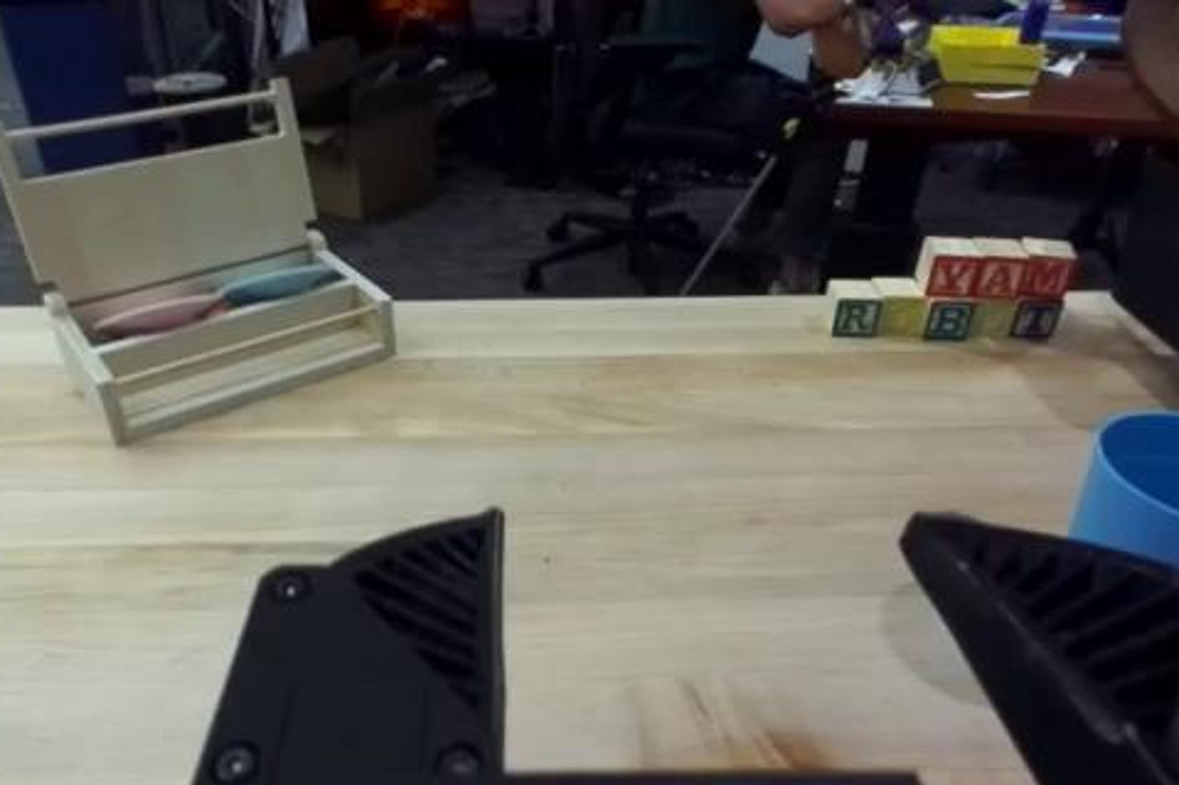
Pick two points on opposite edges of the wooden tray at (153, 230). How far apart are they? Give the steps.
Real size: about 17.7 cm
Opposite edges: (53, 287), (308, 196)
Size in the image = sqrt((308 - 53)^2 + (287 - 196)^2) = 271 px
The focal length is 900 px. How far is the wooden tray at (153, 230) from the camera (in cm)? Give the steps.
Depth = focal length * real size / size in the image = 900 * 17.7 / 271 = 58.8 cm
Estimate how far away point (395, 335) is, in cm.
59.9
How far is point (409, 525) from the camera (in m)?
0.46
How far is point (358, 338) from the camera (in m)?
0.60
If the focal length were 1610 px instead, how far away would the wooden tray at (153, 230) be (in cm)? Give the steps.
Depth = focal length * real size / size in the image = 1610 * 17.7 / 271 = 105.2 cm
